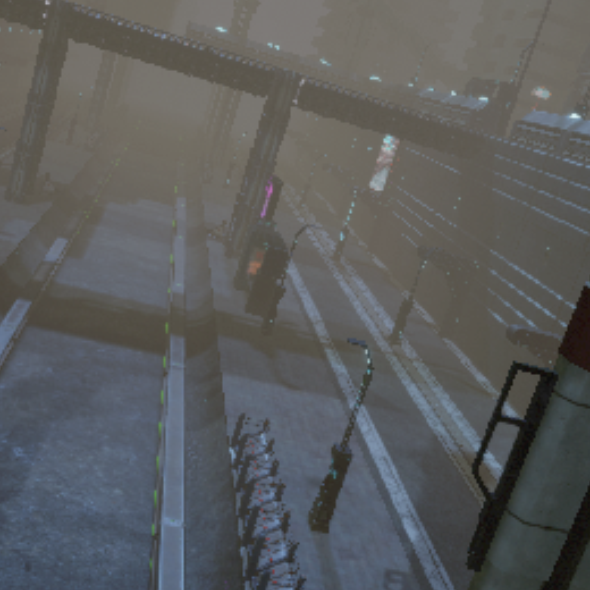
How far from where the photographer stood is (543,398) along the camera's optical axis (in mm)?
11005

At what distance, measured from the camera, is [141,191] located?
61.0 metres

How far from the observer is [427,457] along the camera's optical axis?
91.7ft

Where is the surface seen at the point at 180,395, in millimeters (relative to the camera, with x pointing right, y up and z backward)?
(-4233, -3550, -27116)

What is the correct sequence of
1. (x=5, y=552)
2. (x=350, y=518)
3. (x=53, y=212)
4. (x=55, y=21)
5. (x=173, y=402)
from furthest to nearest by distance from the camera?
1. (x=53, y=212)
2. (x=55, y=21)
3. (x=173, y=402)
4. (x=350, y=518)
5. (x=5, y=552)

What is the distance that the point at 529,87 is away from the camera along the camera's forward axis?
242ft

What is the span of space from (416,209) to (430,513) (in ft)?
106

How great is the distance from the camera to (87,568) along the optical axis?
18.7 meters

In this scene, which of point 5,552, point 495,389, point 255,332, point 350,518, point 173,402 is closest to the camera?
point 5,552

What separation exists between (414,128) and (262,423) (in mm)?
24376

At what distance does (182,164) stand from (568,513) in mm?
68984

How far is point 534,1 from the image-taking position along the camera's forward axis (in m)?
73.7

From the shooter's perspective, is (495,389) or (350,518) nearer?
(350,518)

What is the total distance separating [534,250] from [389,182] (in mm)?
25094

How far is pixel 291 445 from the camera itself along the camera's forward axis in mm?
25478

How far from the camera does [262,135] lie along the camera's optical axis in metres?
43.1

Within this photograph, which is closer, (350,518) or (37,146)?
(350,518)

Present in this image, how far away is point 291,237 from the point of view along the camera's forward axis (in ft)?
186

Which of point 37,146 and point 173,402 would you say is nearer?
point 173,402

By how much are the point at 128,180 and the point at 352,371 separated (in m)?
37.2

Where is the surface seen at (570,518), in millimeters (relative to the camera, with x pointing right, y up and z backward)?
(4137, -3283, -11419)

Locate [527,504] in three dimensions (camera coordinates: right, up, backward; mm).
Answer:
(3459, -3053, -11287)

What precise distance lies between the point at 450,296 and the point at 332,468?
2593 centimetres
